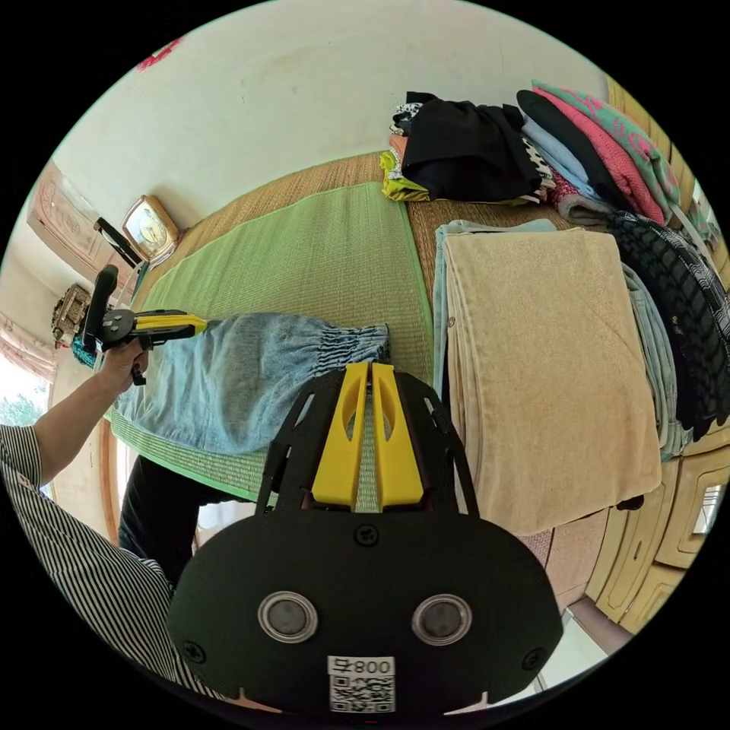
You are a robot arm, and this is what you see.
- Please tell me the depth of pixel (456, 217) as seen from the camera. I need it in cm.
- 39.1 cm
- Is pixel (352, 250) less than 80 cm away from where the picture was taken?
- yes
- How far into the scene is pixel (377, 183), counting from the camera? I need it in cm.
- 48.2 cm
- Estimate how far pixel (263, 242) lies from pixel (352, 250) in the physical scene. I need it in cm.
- 31.8 cm
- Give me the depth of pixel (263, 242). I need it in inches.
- 20.4 in
